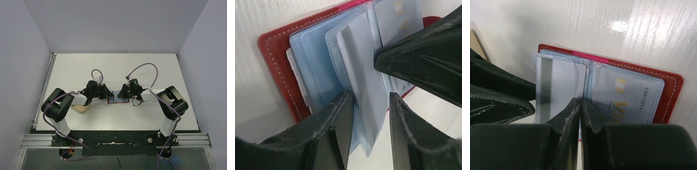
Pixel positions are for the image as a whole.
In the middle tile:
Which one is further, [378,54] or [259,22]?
[378,54]

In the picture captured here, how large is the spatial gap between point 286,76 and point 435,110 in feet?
0.687

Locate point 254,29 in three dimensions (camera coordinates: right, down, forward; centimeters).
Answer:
(-5.0, -3.0, 12.7)

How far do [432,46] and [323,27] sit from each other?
7.7cm

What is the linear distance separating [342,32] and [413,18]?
0.097 m

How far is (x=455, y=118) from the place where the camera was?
0.335 m

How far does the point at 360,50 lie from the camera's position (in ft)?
0.529

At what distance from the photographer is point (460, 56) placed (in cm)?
15.4

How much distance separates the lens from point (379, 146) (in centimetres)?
21.8

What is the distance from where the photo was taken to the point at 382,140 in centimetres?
22.0

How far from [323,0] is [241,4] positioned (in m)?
0.050

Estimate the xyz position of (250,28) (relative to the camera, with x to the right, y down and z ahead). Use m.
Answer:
(-0.051, -0.030, 0.126)

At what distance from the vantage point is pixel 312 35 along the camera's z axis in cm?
13.9

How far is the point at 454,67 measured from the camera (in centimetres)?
15.9

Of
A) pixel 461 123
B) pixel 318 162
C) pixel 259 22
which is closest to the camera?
pixel 318 162

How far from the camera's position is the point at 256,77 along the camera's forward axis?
5.23 inches

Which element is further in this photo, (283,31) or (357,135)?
(357,135)
